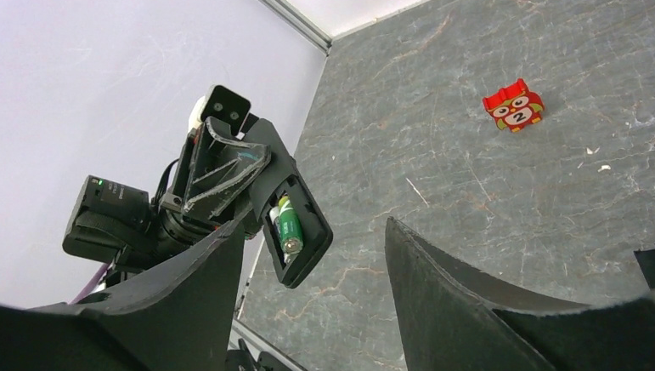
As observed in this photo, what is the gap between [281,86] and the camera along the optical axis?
0.923 metres

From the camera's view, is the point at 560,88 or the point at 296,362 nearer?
the point at 560,88

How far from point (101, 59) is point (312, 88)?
1.595ft

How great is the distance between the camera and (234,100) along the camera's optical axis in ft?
1.181

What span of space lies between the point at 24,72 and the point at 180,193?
546 millimetres

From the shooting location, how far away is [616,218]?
0.370m

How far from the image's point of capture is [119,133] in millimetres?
696

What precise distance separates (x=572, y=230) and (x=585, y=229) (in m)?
0.012

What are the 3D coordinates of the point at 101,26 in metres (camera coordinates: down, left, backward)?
(-0.298, 0.425, -0.671)

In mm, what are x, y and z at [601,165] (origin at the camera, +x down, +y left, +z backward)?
(-21, -292, -396)

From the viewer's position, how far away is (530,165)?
0.451 meters

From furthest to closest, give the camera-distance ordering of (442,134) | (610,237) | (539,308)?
(442,134), (610,237), (539,308)

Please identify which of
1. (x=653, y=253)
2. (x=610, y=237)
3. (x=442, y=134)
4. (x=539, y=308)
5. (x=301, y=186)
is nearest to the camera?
(x=539, y=308)

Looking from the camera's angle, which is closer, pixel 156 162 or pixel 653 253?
pixel 653 253

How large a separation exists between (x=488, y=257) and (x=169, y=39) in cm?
71.9

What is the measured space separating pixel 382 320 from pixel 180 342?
47.9 cm

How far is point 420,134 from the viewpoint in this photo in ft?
1.958

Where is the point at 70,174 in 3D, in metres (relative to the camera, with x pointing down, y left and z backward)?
(-0.021, 0.467, -0.649)

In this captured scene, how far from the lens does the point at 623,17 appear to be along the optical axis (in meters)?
0.437

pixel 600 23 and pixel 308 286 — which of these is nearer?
pixel 600 23

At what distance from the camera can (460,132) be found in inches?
21.41

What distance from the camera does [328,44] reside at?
0.980m

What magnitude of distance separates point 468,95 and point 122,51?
2.088ft
